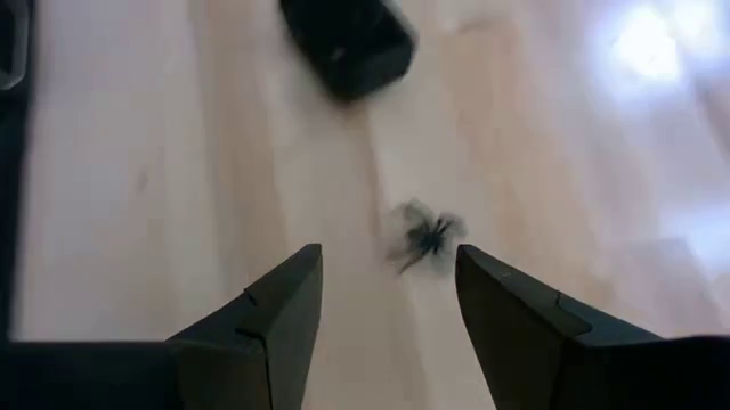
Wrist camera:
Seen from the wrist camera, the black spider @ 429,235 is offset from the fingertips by 0.017 m to the right.
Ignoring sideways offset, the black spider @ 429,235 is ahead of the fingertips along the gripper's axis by 0.045 m.
